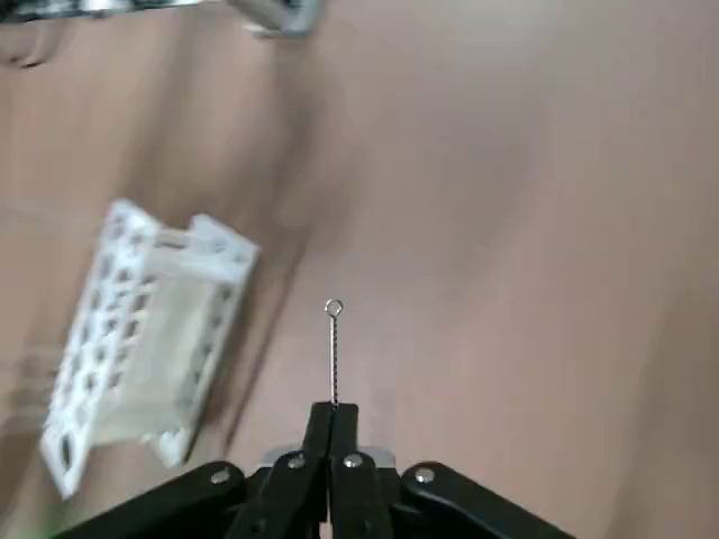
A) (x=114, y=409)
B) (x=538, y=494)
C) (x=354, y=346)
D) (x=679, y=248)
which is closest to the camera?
(x=679, y=248)

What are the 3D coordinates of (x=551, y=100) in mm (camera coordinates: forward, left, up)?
(237, -104, 94)

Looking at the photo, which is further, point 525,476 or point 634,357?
point 525,476

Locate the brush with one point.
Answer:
[333,347]

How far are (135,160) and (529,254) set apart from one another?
1.522 feet

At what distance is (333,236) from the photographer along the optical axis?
31.8 centimetres

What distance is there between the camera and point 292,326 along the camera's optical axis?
0.332 meters

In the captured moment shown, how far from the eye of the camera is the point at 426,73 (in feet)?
0.936

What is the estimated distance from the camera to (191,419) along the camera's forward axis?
1.228 ft

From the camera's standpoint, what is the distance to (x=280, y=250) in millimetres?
348

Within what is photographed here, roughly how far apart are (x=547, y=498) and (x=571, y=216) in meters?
0.144

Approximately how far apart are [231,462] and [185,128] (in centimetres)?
32.8

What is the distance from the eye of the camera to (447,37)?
27.8cm

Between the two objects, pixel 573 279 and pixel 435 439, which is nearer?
pixel 573 279

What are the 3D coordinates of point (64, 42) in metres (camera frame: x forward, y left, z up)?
(0.681, 0.467, 0.362)

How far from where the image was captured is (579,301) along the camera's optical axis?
0.718 feet

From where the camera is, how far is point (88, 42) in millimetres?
624

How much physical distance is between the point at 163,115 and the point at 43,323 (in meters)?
0.372
